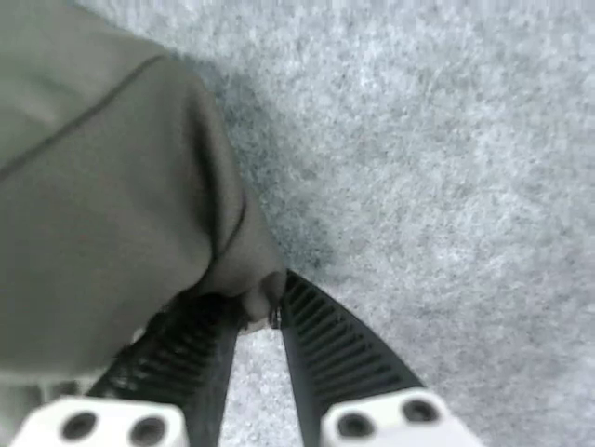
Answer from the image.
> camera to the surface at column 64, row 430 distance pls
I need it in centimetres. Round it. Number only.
7
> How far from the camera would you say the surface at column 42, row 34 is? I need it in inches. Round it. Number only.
4
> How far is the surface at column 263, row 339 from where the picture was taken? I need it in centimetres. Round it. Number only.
13
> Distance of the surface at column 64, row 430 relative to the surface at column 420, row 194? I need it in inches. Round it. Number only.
4
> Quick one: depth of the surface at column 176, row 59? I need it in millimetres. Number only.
103
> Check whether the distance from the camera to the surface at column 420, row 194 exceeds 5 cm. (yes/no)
Yes
